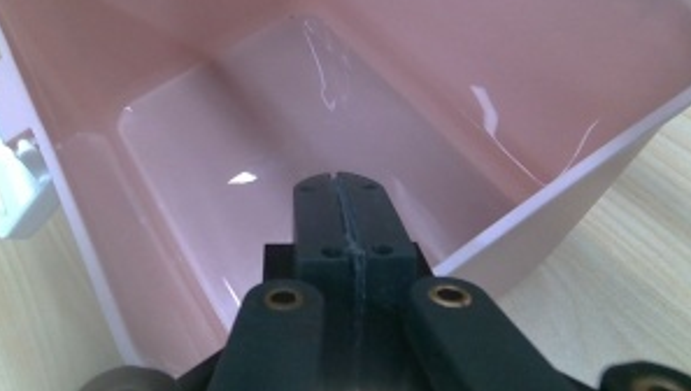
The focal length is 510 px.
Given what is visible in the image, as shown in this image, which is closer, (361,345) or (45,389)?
(361,345)

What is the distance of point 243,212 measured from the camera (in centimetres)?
25.0

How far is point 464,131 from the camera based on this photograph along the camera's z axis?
258 millimetres

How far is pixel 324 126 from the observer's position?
0.888 ft

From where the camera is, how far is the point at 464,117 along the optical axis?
0.841ft

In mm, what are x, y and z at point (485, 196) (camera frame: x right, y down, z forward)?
(65, 0, 246)

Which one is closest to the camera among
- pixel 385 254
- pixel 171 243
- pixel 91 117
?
pixel 385 254

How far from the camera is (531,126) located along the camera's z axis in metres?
0.221

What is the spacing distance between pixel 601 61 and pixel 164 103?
218 mm

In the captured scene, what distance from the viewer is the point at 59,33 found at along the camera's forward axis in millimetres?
223

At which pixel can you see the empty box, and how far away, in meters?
(147, 22), 0.251 meters

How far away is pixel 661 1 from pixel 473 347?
0.115m

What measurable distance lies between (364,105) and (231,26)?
0.305 feet

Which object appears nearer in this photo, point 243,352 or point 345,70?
point 243,352

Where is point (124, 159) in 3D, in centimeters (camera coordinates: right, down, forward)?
(-12.1, -2.0, 26.6)

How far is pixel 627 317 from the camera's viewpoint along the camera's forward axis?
221 millimetres

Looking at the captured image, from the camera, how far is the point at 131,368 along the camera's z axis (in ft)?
0.191

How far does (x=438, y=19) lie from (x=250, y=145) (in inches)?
4.43

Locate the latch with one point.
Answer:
(12,175)
